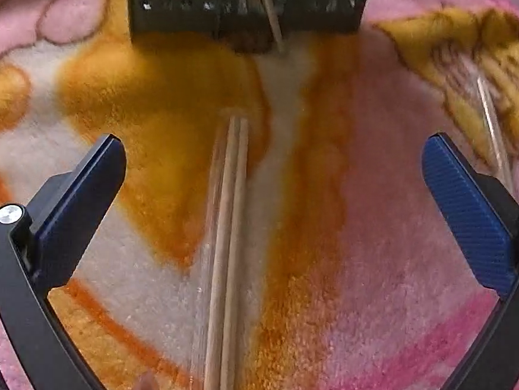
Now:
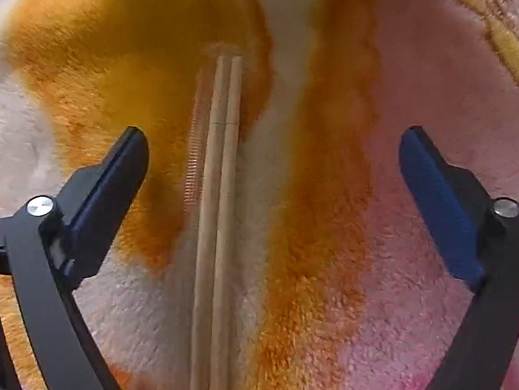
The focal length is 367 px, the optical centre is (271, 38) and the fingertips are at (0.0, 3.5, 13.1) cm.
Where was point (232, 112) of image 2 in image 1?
[241, 158]
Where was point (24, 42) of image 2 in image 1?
[74, 96]
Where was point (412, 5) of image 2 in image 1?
[382, 82]
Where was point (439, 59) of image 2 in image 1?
[403, 123]
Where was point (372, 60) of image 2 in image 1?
[347, 123]
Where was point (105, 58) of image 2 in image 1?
[142, 114]
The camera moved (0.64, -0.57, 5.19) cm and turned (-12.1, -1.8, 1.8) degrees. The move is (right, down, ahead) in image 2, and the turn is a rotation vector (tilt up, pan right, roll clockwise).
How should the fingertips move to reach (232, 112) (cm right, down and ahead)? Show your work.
Same point in image 1: (241, 158)
Lens distortion: too large to triangulate
Estimated depth ≈ 13.4 cm
Right of the camera = (x − centre x) × depth ÷ focal length = (232 − 271) × 13.4 ÷ 367 = -1.4 cm
Down from the camera = (y − centre y) × depth ÷ focal length = (112 − 38) × 13.4 ÷ 367 = 2.7 cm
Offset = (right, down, depth) − fingertips = (-1.4, 2.7, 13.4) − (0.0, 3.5, 13.1) = (-1.4, -0.8, 0.3) cm
Is that point where the fingertips would close? maybe
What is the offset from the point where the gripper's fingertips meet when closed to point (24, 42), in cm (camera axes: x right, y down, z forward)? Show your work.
Same point in image 1: (74, 96)
Lens distortion: too large to triangulate
Estimated depth ≈ 14.2 cm
Right of the camera ≈ -11.4 cm
Down from the camera ≈ 0.2 cm
Offset = (right, down, depth) − fingertips = (-11.4, 0.2, 14.2) − (0.0, 3.5, 13.1) = (-11.4, -3.3, 1.1) cm
Is that point where the fingertips would close? no
